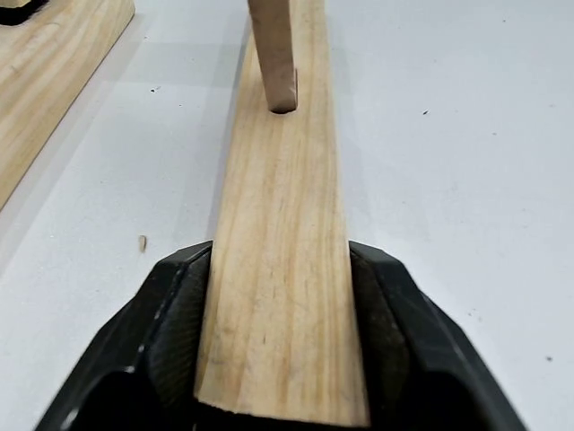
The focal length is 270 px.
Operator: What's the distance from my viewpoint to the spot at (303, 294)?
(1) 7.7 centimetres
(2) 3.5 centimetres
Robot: (1)
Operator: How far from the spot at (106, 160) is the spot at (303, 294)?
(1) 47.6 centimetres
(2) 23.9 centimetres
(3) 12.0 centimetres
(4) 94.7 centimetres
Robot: (3)
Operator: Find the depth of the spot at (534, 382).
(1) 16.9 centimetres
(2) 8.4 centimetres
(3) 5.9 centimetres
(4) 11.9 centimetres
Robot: (2)
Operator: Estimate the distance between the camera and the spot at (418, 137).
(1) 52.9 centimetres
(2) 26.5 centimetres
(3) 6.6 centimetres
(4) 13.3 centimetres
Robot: (4)
